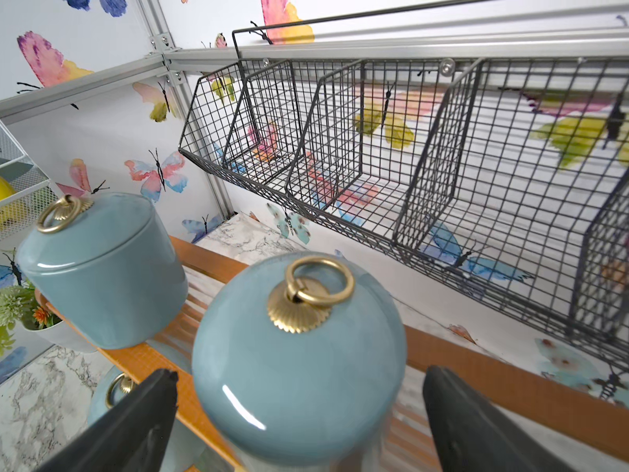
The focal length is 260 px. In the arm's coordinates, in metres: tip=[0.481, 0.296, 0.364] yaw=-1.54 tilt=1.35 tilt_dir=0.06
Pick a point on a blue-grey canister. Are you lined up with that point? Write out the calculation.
Blue-grey canister: at (96, 256)
Where the gripper would land if lowered vertically: (295, 384)
Error right in the image ~ -0.108 m
Error up in the image ~ 0.061 m
Image right, in the arm's axes = (cos(yaw), sin(yaw)) = (cos(-1.54), sin(-1.54)) = (0.031, -1.000)
Image up, in the arm's axes = (-sin(yaw), cos(yaw)) = (1.000, 0.031)
Move = error right * image right + error up * image up = -0.108 * (0.031, -1.000) + 0.061 * (1.000, 0.031) = (0.058, 0.110) m
Target = tip + move = (0.481, 0.296) + (0.058, 0.110) = (0.539, 0.406) m
Length of the move = sqrt(0.058**2 + 0.110**2) = 0.124 m
Lined up (within 0.02 m)? 0.124 >= 0.02, so no
